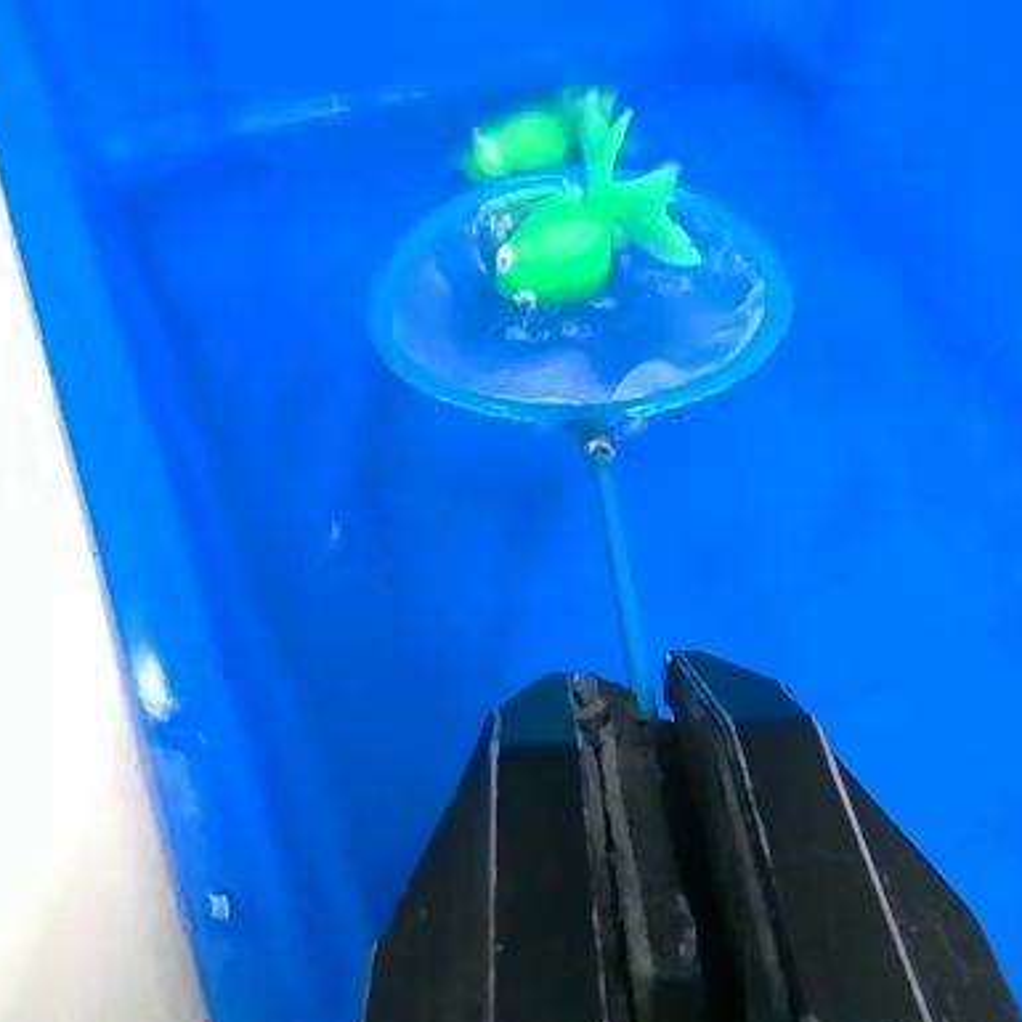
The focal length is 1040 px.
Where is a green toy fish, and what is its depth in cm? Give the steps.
Location: (558, 253)
Edges: (522, 221), (676, 172)
Apparent span = √((676 - 522)² + (221 - 172)²) = 162 px
Actual span ≈ 3.2 cm
Distance = focal length × actual span / apparent span = 1040 × 3.2 / 162 = 20.5 cm
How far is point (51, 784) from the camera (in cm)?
18.9
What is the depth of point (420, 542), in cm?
20.5
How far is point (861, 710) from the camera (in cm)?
19.3
